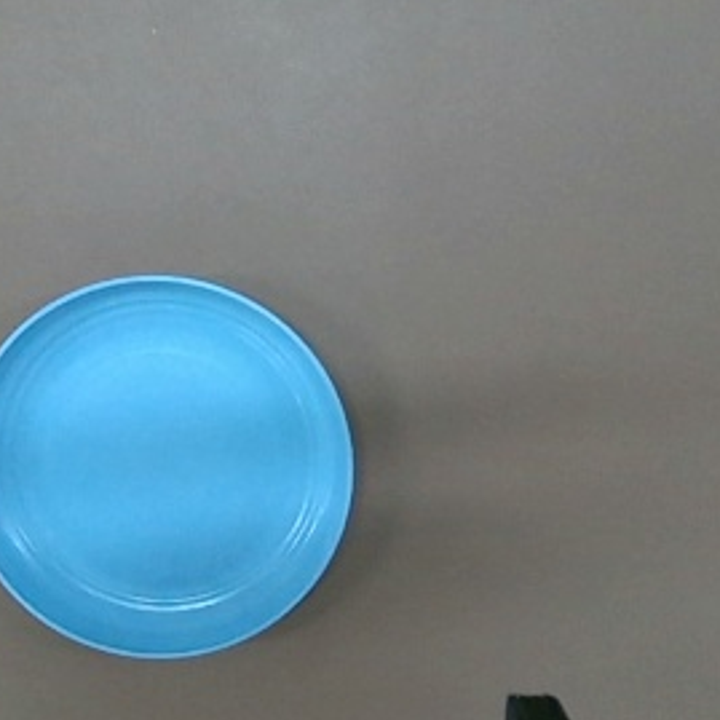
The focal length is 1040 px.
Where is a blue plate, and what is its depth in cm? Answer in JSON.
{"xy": [156, 434], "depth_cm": 53.8}
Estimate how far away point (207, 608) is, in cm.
54.5
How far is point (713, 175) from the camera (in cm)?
52.5
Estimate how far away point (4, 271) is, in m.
0.535
